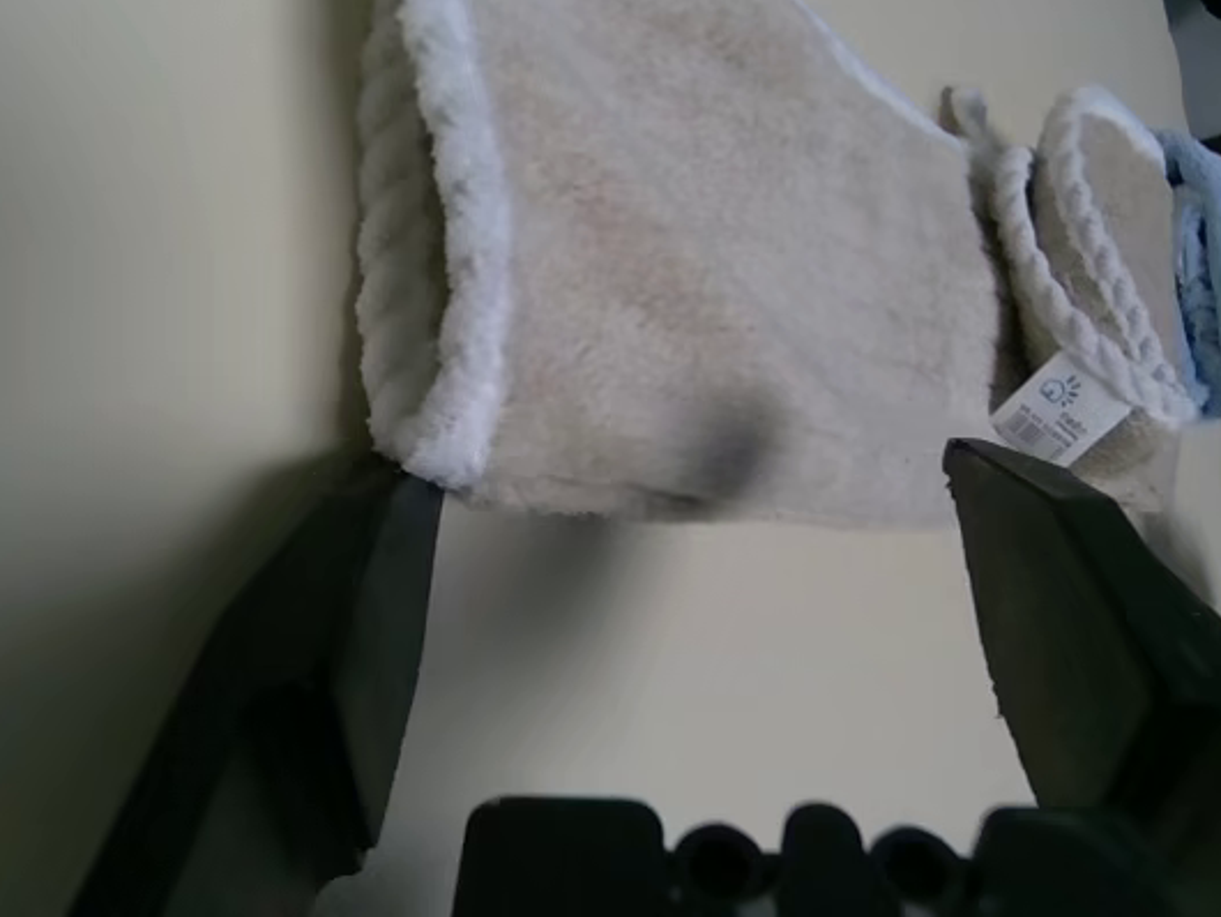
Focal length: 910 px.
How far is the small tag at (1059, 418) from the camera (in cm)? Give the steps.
True size ≈ 2.7 cm
Opposite edges: (1024, 383), (1089, 448)
Apparent size = √((1089 - 1024)² + (448 - 383)²) = 92 px
Distance from the camera = focal length × true size / apparent size = 910 × 2.7 / 92 = 26.7 cm
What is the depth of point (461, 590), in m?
0.131
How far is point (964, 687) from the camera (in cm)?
25.0
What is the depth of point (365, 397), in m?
0.124
